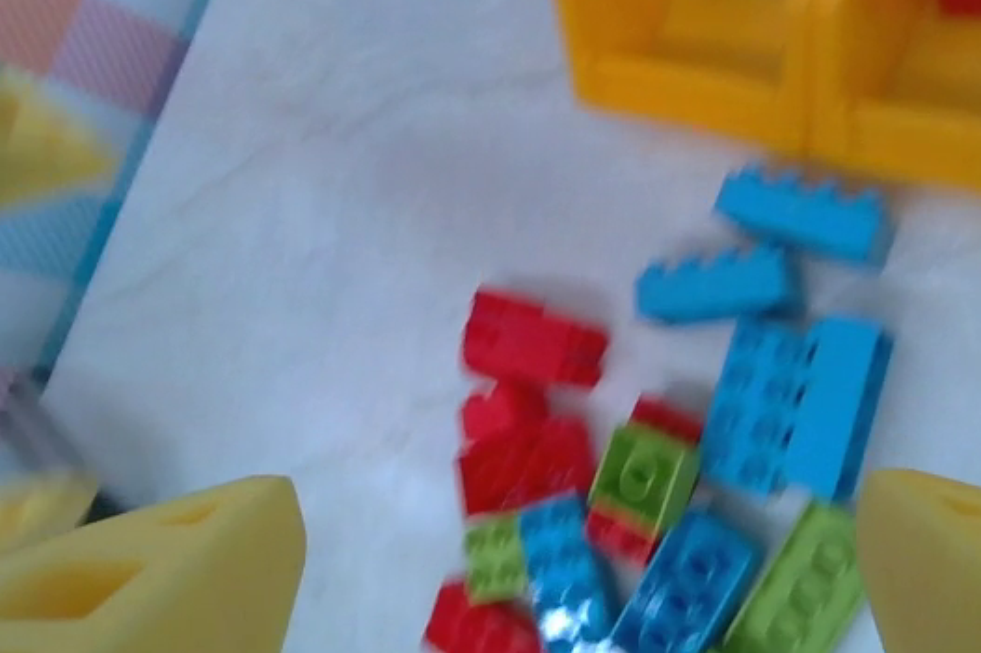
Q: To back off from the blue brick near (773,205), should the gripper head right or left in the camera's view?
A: left
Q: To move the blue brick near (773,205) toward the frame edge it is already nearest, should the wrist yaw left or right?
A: left
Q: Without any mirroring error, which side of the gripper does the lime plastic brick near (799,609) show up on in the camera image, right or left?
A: right
